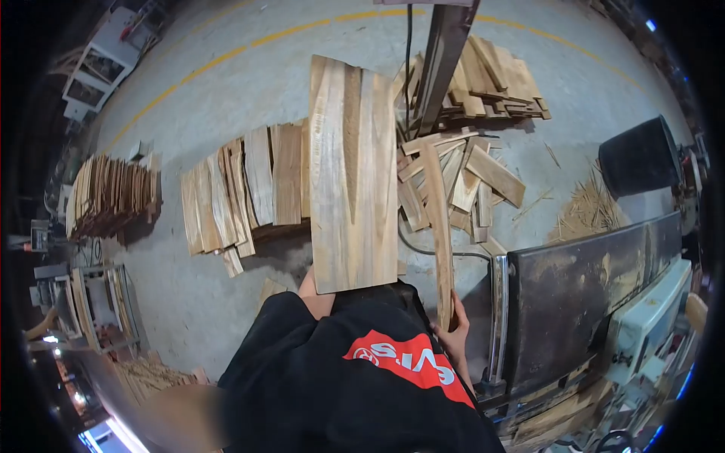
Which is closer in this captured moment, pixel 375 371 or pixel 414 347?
pixel 375 371

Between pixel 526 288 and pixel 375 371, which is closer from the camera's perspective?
pixel 375 371

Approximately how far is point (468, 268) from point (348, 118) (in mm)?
1239

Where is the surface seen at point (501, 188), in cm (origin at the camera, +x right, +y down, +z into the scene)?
(90.1, -27.4, 128.1)

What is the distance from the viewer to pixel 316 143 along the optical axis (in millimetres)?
409

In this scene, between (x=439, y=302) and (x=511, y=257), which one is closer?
(x=439, y=302)

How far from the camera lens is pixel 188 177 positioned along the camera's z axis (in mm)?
1050

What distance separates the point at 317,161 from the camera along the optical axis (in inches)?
16.10

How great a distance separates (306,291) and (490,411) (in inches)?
25.79

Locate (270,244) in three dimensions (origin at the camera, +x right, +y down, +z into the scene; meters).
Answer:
(-0.622, 0.092, 1.515)

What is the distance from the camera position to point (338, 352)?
0.243 metres

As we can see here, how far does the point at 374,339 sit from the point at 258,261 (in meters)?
1.393

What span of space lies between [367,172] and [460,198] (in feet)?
3.259

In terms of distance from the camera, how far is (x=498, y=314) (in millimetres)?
520

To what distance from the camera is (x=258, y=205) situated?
98.9 cm

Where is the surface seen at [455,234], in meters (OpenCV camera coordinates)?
(0.584, 0.022, 1.362)

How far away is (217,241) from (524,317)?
4.062 feet

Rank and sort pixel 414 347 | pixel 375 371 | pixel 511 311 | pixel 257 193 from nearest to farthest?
pixel 375 371
pixel 414 347
pixel 511 311
pixel 257 193

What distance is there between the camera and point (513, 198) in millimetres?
1301

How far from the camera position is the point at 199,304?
1.477 meters

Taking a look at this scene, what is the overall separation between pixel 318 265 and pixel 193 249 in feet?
3.485

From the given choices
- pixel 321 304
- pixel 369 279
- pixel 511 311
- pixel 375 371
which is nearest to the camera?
pixel 375 371

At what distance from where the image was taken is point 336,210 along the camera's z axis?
431 millimetres
